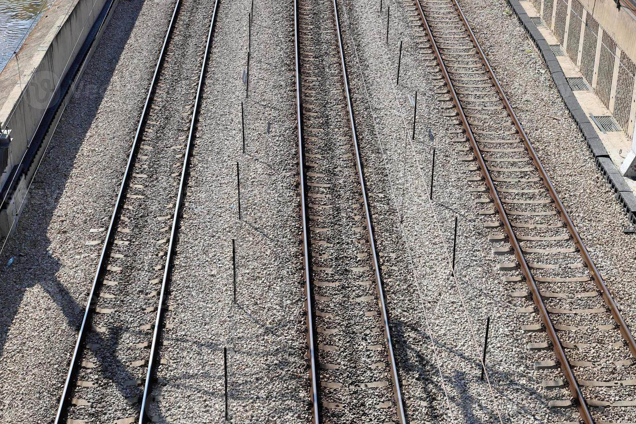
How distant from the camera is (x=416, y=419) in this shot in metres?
11.2

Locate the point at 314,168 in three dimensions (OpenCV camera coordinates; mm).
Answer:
(-77, -914, 16794)

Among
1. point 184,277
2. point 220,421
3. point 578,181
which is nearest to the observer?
point 220,421

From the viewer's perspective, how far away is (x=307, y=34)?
74.6 feet

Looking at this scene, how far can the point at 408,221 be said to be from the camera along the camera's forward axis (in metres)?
15.2

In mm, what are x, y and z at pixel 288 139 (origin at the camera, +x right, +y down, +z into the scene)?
(-660, -1635, 17901)

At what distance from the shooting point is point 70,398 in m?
11.6

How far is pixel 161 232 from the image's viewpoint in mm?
15086

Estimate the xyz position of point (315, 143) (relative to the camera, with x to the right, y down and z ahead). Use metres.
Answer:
(-0.06, -1.53, 17.71)

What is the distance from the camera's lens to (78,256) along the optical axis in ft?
47.7

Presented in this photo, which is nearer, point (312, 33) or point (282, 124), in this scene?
point (282, 124)

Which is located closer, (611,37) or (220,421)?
(220,421)

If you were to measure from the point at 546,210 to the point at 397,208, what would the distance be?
2896mm

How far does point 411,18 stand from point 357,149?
26.3 feet

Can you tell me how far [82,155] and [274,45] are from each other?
693cm

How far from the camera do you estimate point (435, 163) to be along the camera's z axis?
16982mm

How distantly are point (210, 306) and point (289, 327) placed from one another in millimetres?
1420

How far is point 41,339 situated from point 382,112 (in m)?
9.61

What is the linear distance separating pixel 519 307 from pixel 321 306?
3.28m

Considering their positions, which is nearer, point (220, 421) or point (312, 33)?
point (220, 421)

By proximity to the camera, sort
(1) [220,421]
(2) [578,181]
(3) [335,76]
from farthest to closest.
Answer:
(3) [335,76] → (2) [578,181] → (1) [220,421]

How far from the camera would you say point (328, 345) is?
12.4 m

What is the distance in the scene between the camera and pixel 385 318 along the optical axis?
12.6m
